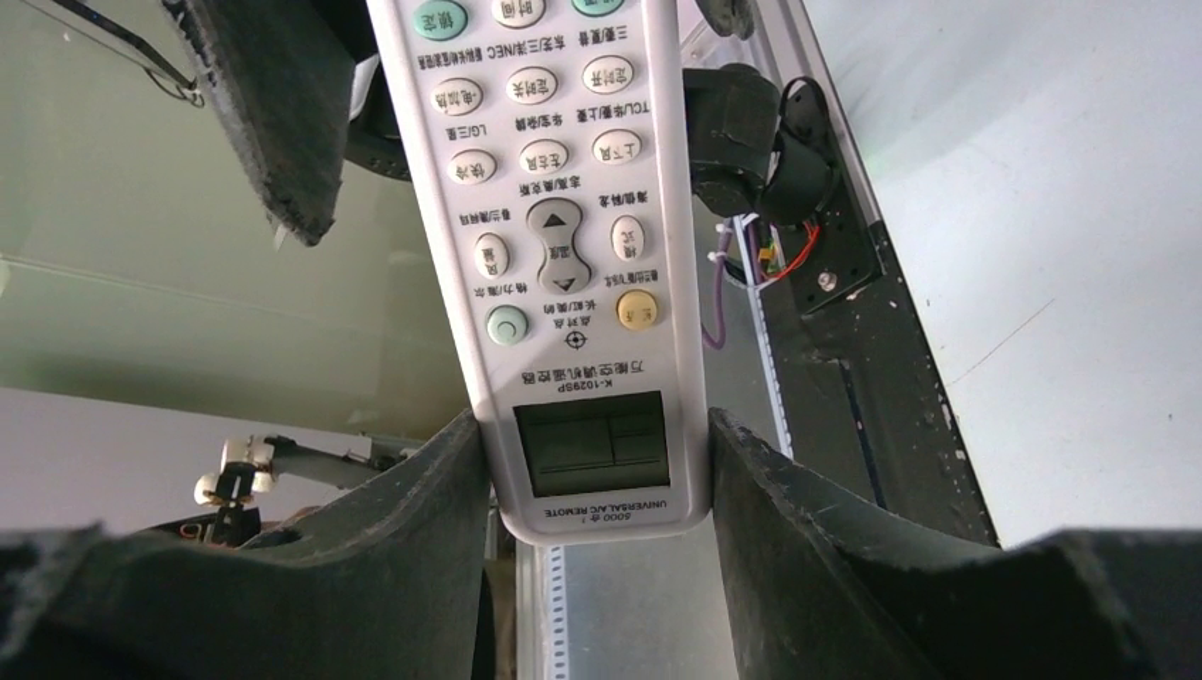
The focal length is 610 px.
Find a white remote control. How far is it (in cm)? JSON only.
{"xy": [536, 85], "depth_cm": 10.2}
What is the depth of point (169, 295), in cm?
137.3
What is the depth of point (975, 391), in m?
0.358
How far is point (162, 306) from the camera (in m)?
1.393
